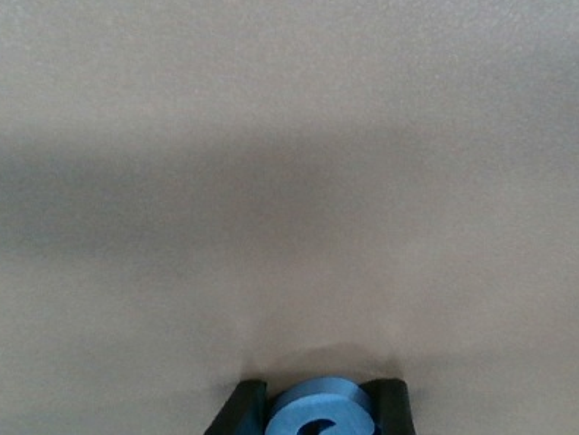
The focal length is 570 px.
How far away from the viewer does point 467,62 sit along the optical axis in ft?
0.42

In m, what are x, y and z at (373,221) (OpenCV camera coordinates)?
(0.021, 0.001, 0.142)

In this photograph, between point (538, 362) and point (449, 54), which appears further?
point (538, 362)

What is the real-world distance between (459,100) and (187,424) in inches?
4.50

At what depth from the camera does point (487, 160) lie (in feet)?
0.44

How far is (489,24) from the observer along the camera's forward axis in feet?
0.41

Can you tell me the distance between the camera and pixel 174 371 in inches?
6.25

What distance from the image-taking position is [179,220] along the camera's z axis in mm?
146

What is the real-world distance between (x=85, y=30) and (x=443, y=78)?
84 mm

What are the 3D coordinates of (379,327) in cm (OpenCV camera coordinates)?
(2.4, 2.9, 15.0)

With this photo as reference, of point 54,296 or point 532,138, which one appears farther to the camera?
point 54,296

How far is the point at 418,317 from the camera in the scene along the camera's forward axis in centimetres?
14.8

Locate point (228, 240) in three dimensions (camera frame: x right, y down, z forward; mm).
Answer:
(-15, 6, 147)

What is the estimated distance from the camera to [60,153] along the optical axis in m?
0.14

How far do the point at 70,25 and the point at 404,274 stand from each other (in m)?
0.10

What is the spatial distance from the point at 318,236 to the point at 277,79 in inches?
1.57

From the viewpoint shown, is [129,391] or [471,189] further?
[129,391]

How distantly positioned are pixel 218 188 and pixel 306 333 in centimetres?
4.5

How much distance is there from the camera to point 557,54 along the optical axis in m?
0.13

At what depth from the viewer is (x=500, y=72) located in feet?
0.42
